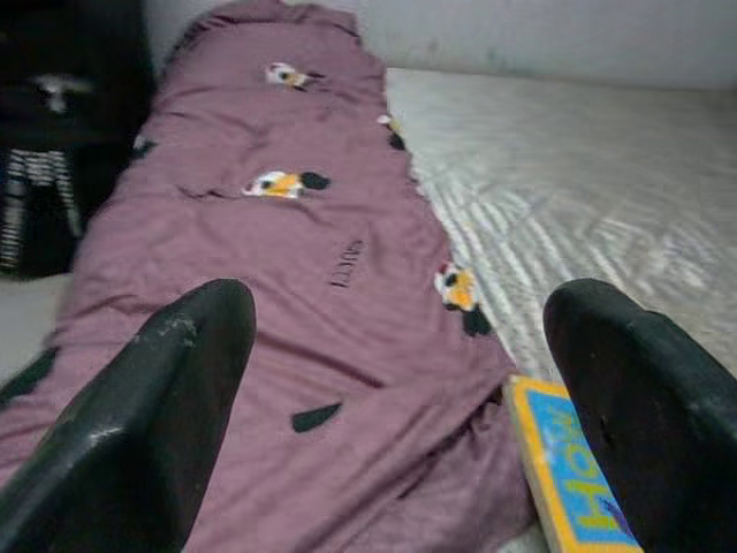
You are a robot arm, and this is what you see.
Q1. How big is the depth gap between pixel column 533, row 144 and pixel column 648, row 485? I need it in centimeters. Roughly is fine.
A1. Close to 93 centimeters.

Q2. Which is closest to the camera between pixel column 133, row 349 and pixel column 9, row 451?
A2. Pixel column 133, row 349 is in front.

Q3. How far off is pixel column 364, row 413 from whoever took this picture? I need it in centimeters. Roughly is fine.
A3. Close to 38 centimeters.

Q4. Now find how far pixel column 533, row 144 is from pixel column 9, row 451. I need it in centimeters. Roughly is fine.
A4. Looks like 99 centimeters.

Q5. distance pixel column 648, row 485 and pixel column 133, row 349
I need it in centimeters. Roughly is fine.
A5. ~8 centimeters

Q6. distance camera pixel column 449, row 134
I need it in centimeters. Roughly is fine.
A6. It's roughly 99 centimeters from the lens.

Q7. Could you work out the distance between pixel column 364, row 413 and pixel column 449, row 134? I need it in centimeters. Roughly is fine.
A7. My estimate is 76 centimeters.

